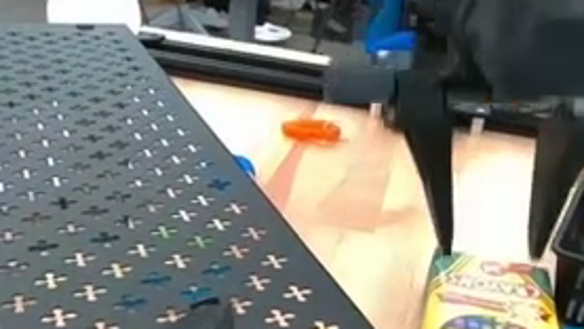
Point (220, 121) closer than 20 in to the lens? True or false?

false

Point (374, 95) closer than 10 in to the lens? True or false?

false

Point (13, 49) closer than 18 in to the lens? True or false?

true

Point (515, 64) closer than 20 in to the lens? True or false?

true

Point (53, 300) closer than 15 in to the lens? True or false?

true

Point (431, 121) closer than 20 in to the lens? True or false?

true

